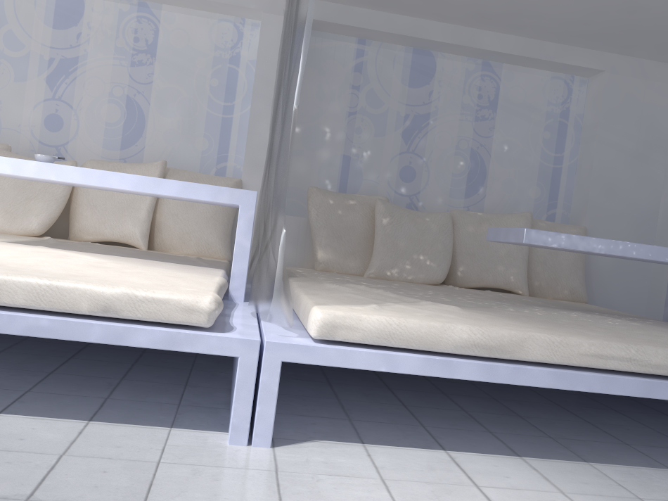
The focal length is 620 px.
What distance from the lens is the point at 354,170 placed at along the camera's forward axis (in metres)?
4.00

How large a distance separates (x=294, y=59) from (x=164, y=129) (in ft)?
6.86

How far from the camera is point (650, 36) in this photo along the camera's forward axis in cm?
366

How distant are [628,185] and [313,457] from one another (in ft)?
10.5

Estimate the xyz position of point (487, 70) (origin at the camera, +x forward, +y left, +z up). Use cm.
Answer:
(410, -101, 118)

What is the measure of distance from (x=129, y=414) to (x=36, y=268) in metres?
0.52

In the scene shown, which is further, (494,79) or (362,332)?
(494,79)

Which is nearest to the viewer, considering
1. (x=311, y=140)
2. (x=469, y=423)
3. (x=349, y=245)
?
(x=469, y=423)

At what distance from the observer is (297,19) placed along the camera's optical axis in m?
1.96

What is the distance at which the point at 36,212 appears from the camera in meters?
3.28

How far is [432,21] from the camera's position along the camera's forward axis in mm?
3827

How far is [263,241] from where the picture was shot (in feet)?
7.30

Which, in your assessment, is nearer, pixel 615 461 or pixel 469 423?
pixel 615 461

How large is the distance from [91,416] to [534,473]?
1.29 m

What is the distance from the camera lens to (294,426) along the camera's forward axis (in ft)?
6.46

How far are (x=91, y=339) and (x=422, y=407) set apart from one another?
129 centimetres

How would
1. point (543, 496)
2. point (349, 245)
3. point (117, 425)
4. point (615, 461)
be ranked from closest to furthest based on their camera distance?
point (543, 496) < point (117, 425) < point (615, 461) < point (349, 245)

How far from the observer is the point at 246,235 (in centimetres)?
250

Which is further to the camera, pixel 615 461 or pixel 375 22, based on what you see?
pixel 375 22

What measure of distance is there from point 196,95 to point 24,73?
1010mm

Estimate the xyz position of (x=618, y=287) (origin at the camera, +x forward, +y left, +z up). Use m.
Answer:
(4.07, -1.85, -0.24)

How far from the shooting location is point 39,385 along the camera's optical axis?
6.67ft

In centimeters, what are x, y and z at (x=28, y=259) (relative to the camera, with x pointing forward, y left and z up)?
(198, 98, -3)
